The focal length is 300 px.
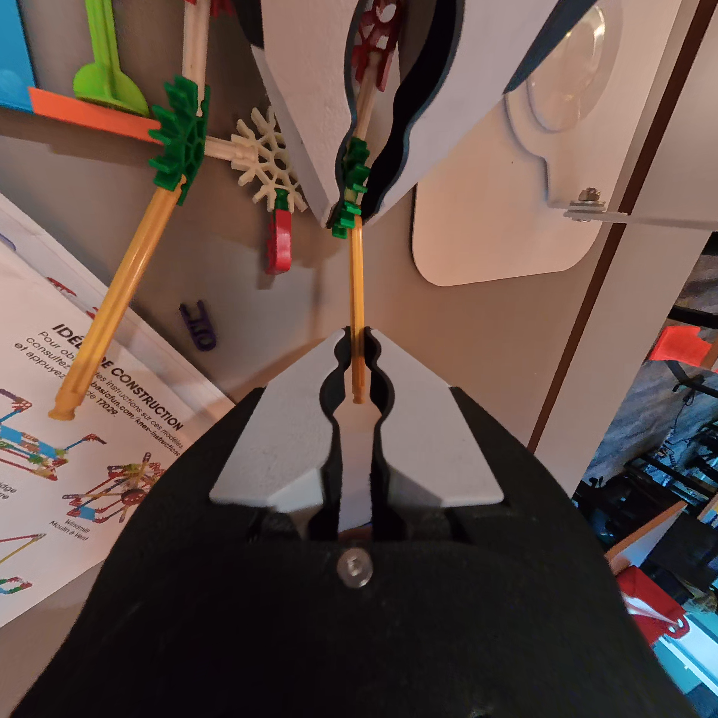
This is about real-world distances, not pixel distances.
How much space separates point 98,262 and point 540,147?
23.0 centimetres

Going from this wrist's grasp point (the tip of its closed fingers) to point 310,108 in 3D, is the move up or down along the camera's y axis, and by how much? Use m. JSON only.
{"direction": "up", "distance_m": 0.050}

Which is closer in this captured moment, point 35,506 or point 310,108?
point 310,108

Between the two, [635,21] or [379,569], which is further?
[635,21]

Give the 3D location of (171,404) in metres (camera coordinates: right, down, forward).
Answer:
(-0.085, 0.021, 0.136)

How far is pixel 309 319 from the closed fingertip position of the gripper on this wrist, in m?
0.033

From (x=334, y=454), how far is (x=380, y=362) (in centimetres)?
4.2

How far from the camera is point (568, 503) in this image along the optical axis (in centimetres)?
6.3

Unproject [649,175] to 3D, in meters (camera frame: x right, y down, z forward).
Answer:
(0.225, -0.142, 0.233)

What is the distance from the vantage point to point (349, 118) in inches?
3.19

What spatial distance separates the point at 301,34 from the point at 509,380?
275 millimetres

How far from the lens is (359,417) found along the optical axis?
0.217 meters

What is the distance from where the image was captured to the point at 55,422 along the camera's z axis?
11.8cm

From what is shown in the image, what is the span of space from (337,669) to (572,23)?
0.434 ft

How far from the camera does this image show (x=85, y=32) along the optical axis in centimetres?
9.4

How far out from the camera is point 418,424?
0.081 metres

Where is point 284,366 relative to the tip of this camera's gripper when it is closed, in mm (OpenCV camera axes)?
(-44, 19, 22)

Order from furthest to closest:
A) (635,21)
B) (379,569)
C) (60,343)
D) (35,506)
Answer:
(635,21)
(35,506)
(60,343)
(379,569)

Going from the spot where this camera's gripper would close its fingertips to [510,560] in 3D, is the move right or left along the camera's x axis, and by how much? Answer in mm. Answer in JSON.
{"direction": "right", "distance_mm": 27}

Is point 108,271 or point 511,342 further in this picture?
point 511,342

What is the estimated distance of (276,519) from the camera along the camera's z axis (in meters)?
0.059

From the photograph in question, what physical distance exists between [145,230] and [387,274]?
117mm

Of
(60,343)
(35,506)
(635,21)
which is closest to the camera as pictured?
(60,343)

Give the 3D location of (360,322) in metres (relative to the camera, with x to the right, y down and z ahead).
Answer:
(0.001, -0.016, 0.132)

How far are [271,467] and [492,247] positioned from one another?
192 millimetres

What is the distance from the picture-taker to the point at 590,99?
167 millimetres

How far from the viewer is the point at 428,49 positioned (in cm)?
7.9
